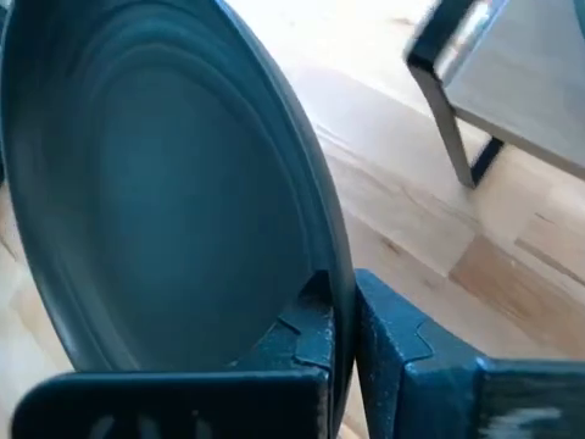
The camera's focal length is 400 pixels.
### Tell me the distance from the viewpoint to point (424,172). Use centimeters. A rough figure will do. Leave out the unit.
29

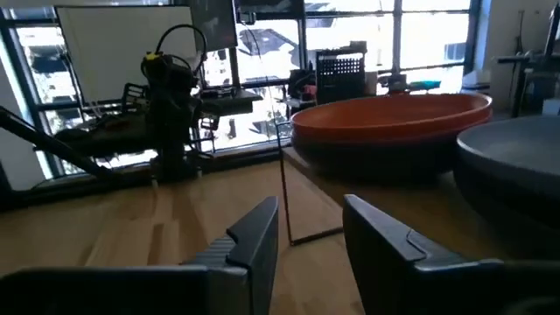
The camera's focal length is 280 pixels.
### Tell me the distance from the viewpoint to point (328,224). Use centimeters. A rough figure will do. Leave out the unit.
47

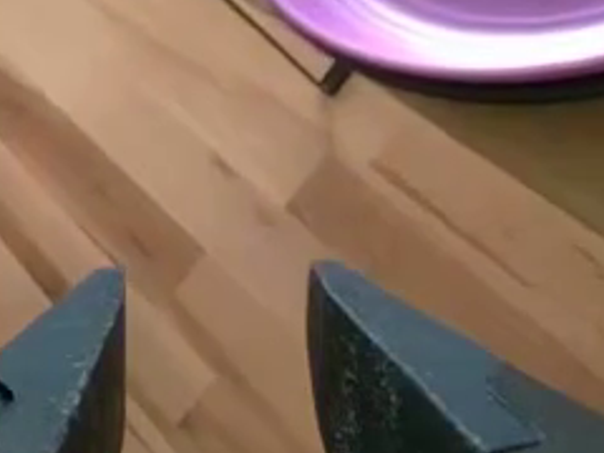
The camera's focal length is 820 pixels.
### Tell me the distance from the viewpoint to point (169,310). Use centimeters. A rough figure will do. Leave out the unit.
45

